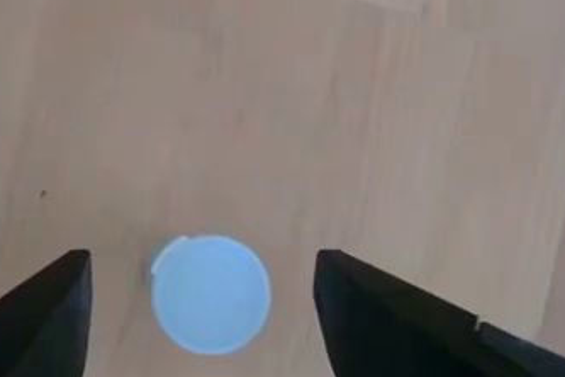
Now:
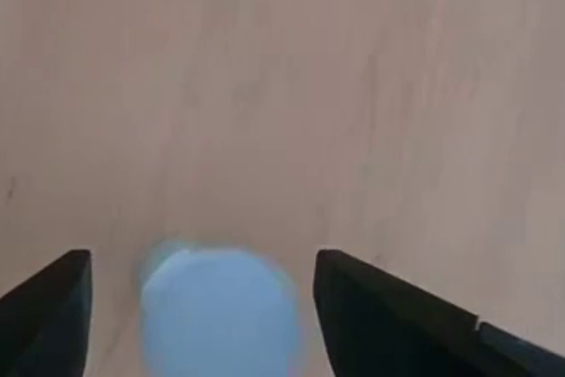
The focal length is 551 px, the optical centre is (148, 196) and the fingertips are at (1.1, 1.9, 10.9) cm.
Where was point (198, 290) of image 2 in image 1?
[194, 265]
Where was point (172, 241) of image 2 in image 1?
[173, 234]
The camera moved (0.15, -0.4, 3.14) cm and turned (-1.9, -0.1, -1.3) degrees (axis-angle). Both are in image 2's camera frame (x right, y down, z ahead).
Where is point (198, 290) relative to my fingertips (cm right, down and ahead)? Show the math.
In image 1: (194, 265)
Lens distortion: small
Without the rotation = (194, 265) rotated by (1.9, 0.1, 1.3) degrees = (193, 248)
Disparity in y = 248 − 290 = -42 px
Pixels from centre = 248 − 196 = 52 px
Depth = (focal length × move down − pixels from centre × move ahead) / disparity = (551 × (-0.4) − 52 × 3.14) / (-42) = (-220.4 − 163.28) / (-42) = -383.68 / (-42) = 9.1 cm
Right of the camera = (x − centre x) × depth / focal length = (198 − 148) × 9.1 / 551 = 0.8 cm
Down from the camera = (y − centre y) × depth / focal length = (290 − 196) × 9.1 / 551 = 1.6 cm
Offset = (right, down, depth) − fingertips = (0.8, 1.6, 9.1) − (1.1, 1.9, 10.9) = (-0.3, -0.3, -1.8) cm
If I closed now, would that point be between the fingertips? yes
